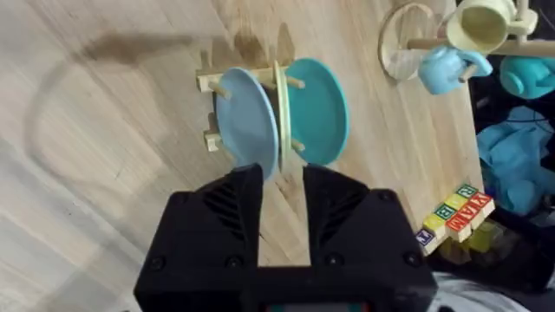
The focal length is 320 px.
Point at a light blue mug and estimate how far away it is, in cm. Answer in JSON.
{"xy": [446, 61], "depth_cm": 33.9}
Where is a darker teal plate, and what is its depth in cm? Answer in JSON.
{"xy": [316, 100], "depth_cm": 32.0}
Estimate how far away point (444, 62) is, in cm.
34.0
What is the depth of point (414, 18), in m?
0.423
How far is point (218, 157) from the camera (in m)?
0.381
